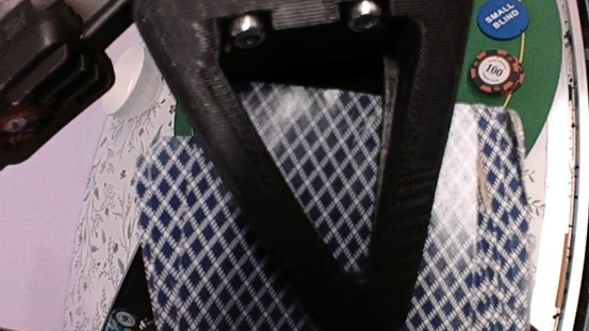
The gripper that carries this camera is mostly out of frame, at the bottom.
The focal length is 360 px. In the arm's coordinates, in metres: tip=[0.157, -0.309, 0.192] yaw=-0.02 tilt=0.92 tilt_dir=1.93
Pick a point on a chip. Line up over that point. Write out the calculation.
Chip: pixel (497, 73)
Where the gripper would land: (339, 328)
Offset right in the image ~ 0.061 m
Offset up in the image ~ 0.166 m
Image right, in the arm's axes = (cos(yaw), sin(yaw)) = (cos(-0.02), sin(-0.02)) = (1.000, -0.020)
Image up, in the arm's axes = (-sin(yaw), cos(yaw)) = (0.020, 1.000)
Move = offset right * image right + offset up * image up = 0.061 * (1.000, -0.020) + 0.166 * (0.020, 1.000) = (0.064, 0.165) m
Target = tip + move = (0.157, -0.309) + (0.064, 0.165) = (0.221, -0.144) m
Length of the move = sqrt(0.064**2 + 0.165**2) = 0.177 m
Lined up before the move (within 0.02 m)? 0.177 >= 0.02, so no
